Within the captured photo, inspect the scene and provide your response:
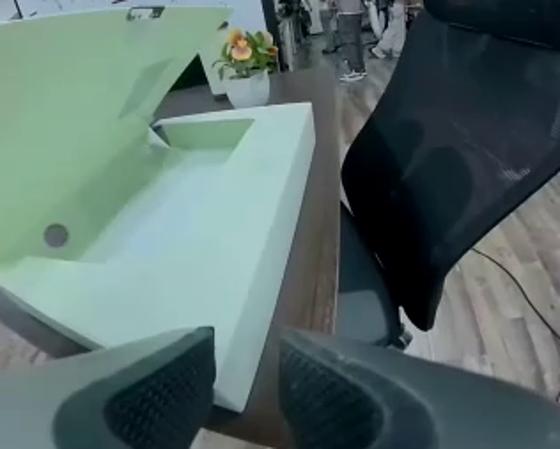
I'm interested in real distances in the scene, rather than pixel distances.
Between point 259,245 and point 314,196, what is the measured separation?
131mm

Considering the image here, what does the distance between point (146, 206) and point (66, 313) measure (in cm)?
18.2

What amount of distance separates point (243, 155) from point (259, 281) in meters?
0.13

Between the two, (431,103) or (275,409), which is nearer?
(275,409)

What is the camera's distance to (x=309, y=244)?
22.2 cm

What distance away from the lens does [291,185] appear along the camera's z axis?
0.695 ft

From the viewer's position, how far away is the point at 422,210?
487mm

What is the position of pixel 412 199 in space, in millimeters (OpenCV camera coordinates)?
(266, -46, 517)

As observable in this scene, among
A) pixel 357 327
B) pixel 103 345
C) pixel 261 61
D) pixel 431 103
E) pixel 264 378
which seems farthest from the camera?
pixel 431 103

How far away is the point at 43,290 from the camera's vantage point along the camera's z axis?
0.14 metres

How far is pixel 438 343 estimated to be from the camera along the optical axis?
82.4cm

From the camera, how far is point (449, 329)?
0.85 m

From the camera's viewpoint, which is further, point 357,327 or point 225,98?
point 225,98

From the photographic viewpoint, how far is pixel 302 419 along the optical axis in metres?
0.09

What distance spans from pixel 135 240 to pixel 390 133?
576 millimetres

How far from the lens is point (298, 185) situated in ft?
0.79

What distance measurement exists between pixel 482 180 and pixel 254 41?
44.7 cm

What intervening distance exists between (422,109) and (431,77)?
2.86 inches

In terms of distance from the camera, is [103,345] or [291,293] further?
[291,293]

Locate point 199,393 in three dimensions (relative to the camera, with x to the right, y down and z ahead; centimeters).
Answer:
(-2.9, 6.4, 9.0)

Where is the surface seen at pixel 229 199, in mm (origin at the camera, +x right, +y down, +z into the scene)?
(-36, -17, 185)

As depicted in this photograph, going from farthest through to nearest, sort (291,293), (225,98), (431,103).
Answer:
(225,98) > (431,103) > (291,293)

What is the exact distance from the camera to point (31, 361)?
16.0 cm
